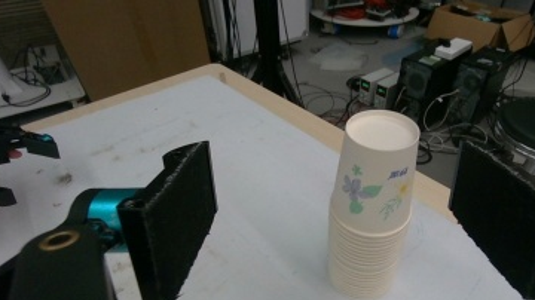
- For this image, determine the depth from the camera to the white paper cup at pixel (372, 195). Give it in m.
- 0.236 meters.
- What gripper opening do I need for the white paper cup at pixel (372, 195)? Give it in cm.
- About 5.4 centimeters across.
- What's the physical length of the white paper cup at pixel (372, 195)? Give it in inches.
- 3.8 inches, roughly.
